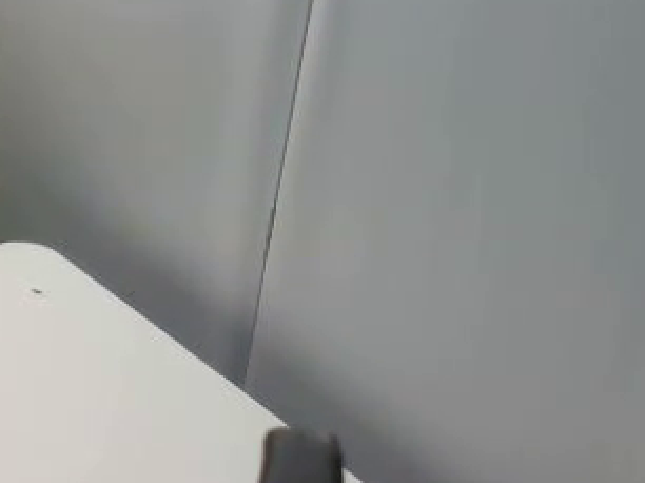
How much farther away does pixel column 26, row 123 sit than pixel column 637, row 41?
47.0 centimeters
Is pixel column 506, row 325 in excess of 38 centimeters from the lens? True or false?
true
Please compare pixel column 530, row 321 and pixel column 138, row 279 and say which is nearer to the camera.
pixel column 530, row 321
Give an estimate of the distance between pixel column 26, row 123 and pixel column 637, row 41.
66.7 centimeters
